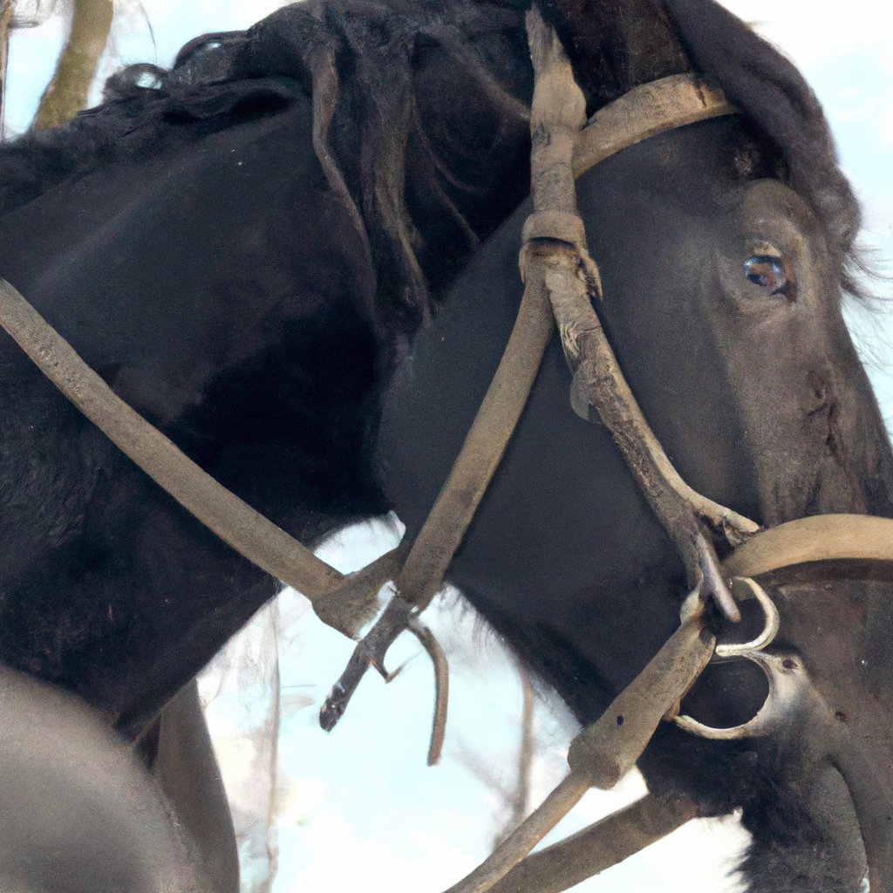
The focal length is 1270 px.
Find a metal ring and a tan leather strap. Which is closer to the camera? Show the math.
Metal ring: pixel (773, 706), depth ≈ 77.3 cm
Tan leather strap: pixel (646, 117), depth ≈ 85.6 cm
Comparison: 77.3 < 85.6
Closer: metal ring
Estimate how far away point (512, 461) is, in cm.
85.2
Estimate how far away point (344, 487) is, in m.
0.97
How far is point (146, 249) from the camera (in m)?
0.90
